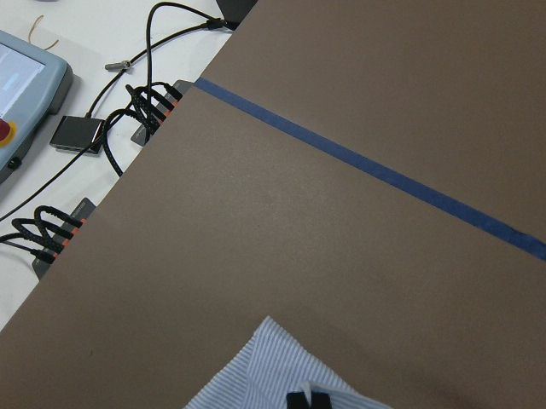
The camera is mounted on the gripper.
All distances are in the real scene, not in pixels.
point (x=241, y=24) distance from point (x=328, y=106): 0.128 m.
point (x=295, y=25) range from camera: 0.339 m.
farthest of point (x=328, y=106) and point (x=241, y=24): Point (x=241, y=24).
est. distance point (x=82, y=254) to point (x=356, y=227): 0.212 m.
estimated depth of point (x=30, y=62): 0.543 m.
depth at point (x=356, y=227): 0.258 m.
